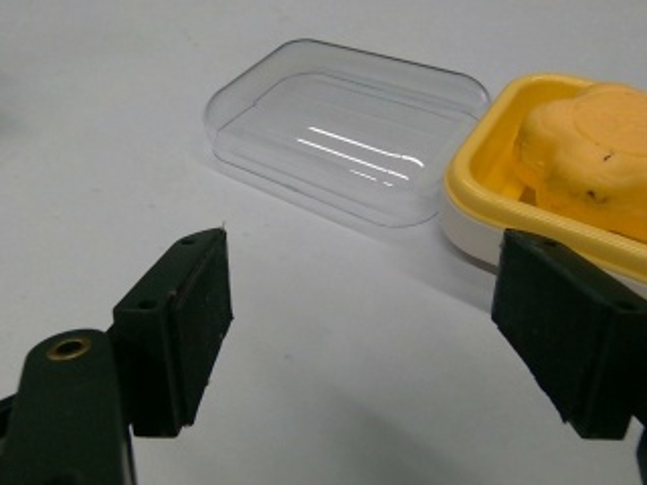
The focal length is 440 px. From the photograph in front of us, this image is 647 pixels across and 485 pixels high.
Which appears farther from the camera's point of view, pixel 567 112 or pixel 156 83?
pixel 156 83

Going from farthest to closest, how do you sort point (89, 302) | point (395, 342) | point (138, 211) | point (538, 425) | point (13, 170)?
point (13, 170), point (138, 211), point (89, 302), point (395, 342), point (538, 425)

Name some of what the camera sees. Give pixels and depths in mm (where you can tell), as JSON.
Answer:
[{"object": "lid", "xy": [348, 142], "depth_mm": 230}, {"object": "soap", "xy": [613, 152], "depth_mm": 140}, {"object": "dish", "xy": [484, 172]}]

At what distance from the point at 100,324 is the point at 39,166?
0.122 meters

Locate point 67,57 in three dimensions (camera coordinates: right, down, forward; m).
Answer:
(-0.188, -0.136, 0.321)

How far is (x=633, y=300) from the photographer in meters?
0.069

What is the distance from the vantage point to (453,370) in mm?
147

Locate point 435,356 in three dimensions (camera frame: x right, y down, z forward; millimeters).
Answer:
(39, 39, 150)

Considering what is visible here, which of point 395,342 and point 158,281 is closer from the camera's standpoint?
point 158,281

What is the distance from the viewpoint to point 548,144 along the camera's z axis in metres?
0.154

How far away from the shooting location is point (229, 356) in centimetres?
15.8

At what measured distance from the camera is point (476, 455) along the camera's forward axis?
12.9cm

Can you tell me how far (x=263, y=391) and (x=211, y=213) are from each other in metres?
0.092

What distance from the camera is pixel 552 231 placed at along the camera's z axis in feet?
0.449

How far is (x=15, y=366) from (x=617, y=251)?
209mm

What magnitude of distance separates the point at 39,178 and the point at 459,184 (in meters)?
0.216

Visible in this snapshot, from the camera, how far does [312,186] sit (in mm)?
211

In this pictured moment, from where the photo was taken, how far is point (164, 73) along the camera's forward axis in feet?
0.965
